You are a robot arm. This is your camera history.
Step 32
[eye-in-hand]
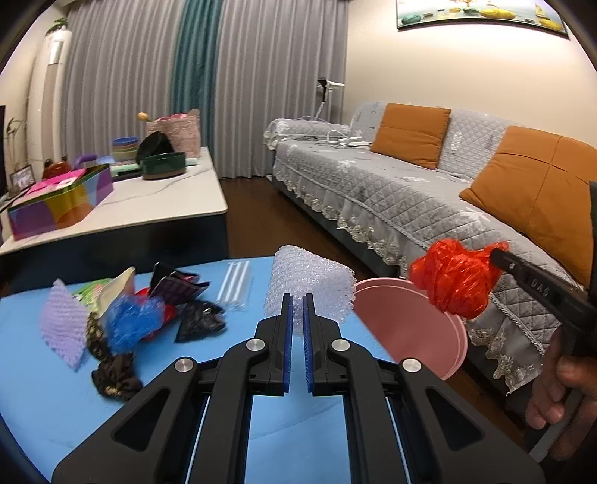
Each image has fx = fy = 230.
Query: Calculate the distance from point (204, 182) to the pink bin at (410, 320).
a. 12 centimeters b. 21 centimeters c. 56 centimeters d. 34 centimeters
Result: c.
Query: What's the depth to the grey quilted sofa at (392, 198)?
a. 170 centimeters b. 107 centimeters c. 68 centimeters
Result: c.
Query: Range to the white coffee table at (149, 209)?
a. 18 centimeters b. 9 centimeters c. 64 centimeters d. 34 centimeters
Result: d.
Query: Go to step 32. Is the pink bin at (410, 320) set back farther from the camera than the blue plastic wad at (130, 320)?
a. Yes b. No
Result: a.
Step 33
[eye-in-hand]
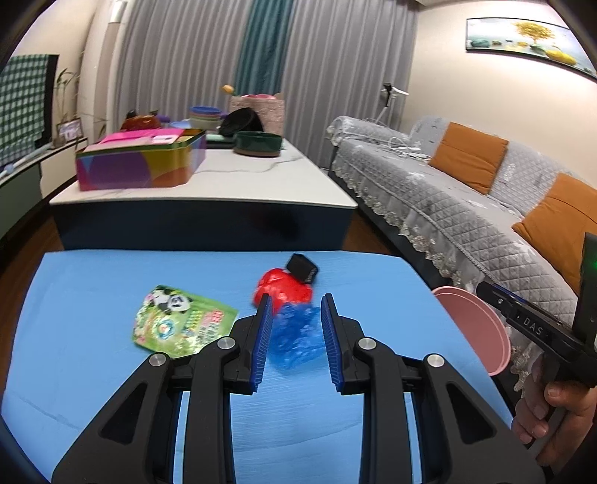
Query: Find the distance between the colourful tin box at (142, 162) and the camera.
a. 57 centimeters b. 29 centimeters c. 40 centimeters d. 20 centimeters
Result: b.
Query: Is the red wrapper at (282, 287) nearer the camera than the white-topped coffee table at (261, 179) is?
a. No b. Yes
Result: b.
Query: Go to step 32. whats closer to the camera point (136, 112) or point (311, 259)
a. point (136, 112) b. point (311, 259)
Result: b.
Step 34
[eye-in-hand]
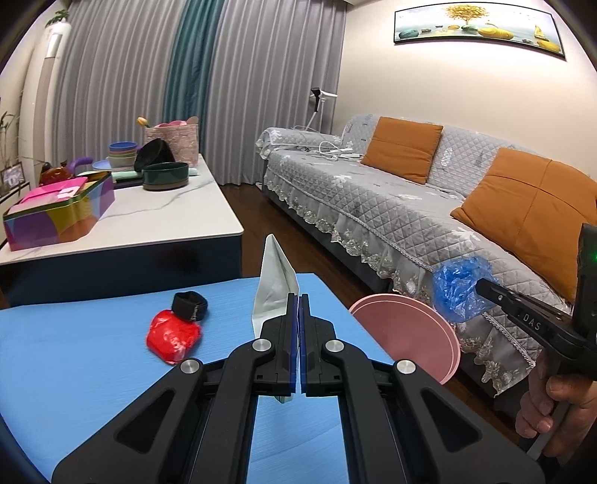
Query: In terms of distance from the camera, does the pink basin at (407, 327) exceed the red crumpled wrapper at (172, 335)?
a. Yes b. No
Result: a.
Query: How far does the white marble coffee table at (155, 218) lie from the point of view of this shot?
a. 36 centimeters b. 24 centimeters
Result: a.
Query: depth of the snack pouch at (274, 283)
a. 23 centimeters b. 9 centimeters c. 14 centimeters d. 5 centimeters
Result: c.
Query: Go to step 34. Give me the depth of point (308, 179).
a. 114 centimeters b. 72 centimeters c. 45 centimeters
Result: a.
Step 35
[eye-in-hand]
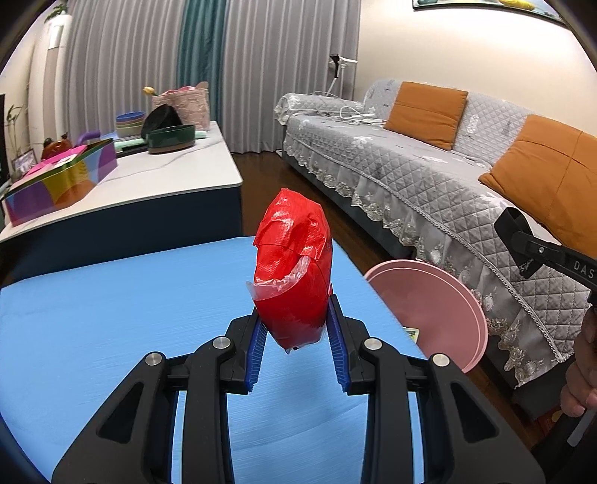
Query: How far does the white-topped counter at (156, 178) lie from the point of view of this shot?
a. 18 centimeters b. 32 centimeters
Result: b.
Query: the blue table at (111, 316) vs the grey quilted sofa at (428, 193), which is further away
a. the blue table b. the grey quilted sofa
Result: b.
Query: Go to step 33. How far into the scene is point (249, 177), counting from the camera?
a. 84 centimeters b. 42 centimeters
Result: b.
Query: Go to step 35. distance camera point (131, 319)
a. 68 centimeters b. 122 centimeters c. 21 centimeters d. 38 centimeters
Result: c.
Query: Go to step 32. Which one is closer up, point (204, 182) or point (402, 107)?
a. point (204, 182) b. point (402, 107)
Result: a.
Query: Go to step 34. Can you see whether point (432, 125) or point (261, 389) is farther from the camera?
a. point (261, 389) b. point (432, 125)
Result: b.
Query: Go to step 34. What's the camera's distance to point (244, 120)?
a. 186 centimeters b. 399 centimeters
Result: a.
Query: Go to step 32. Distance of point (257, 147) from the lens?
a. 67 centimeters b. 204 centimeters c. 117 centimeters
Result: b.
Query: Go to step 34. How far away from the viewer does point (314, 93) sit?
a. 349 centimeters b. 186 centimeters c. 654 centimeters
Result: b.
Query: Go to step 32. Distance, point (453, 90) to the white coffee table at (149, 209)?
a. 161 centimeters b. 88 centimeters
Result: a.
